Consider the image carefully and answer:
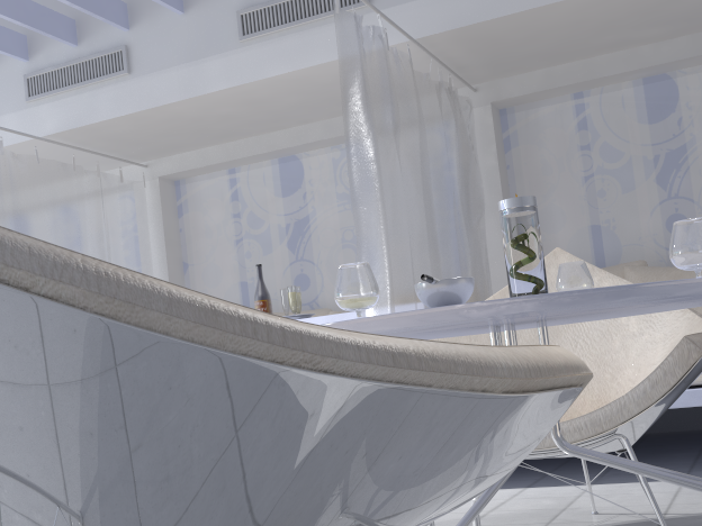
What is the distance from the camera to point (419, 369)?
81cm

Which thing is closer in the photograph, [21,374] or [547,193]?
[21,374]

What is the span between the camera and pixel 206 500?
0.79 metres

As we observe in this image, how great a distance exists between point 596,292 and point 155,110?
4470mm

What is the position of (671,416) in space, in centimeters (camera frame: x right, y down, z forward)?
(163, 79, 522)

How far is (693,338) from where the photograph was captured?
2071 mm

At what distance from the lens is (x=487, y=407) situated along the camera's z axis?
89cm

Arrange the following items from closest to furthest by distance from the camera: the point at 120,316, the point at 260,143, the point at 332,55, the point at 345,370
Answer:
the point at 120,316, the point at 345,370, the point at 332,55, the point at 260,143

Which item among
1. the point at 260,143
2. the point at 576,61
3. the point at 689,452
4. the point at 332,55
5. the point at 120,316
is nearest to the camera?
the point at 120,316

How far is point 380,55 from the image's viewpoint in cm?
415

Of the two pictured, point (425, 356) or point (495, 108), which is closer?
point (425, 356)

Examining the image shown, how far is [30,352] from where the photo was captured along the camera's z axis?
2.44ft

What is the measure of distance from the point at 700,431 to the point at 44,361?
4838 millimetres

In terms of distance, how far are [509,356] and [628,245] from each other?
190 inches

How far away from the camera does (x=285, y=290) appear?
4.98 meters

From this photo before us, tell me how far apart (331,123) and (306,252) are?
819 mm

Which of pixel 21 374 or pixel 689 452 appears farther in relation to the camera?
pixel 689 452

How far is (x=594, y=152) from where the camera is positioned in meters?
5.65

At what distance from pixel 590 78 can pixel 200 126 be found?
2176 mm

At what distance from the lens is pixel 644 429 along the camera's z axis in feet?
7.66

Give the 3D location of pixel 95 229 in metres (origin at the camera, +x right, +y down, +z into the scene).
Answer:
(-1.54, -0.20, 5.91)

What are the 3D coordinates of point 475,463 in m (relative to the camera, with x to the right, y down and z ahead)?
(0.12, 0.20, 0.98)

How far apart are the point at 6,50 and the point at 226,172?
5.32 feet
